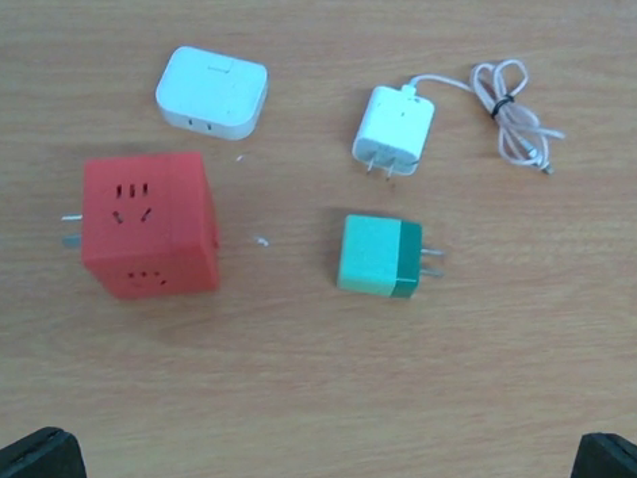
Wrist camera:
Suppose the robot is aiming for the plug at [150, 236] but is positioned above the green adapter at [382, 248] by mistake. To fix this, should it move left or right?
left
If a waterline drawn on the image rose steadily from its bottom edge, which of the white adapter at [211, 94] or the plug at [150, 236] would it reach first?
the plug
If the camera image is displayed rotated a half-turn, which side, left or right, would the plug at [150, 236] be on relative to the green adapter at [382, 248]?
right
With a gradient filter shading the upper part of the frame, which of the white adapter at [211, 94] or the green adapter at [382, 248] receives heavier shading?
the white adapter
